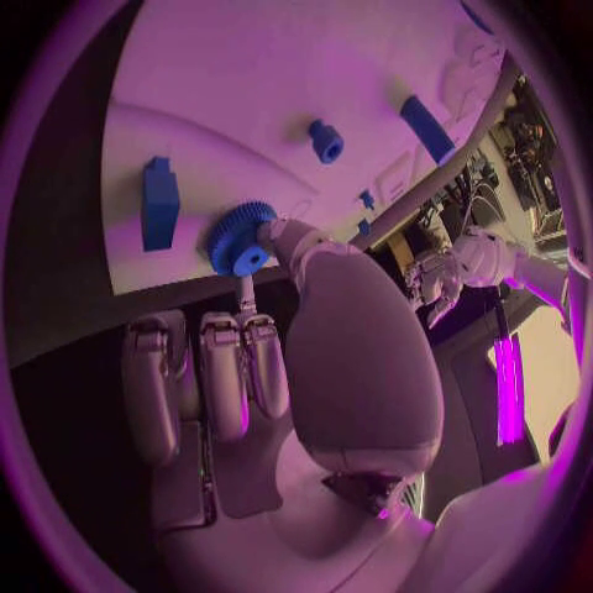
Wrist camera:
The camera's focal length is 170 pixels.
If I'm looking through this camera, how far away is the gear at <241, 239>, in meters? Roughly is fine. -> 0.12 m.
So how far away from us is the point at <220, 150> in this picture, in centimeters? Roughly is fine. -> 6 cm.
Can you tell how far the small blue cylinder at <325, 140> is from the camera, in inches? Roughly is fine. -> 2 in.
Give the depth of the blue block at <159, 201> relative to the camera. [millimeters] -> 43 mm.
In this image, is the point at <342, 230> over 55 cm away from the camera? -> No.
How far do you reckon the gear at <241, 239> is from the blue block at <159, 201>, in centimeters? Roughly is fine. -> 8 cm.
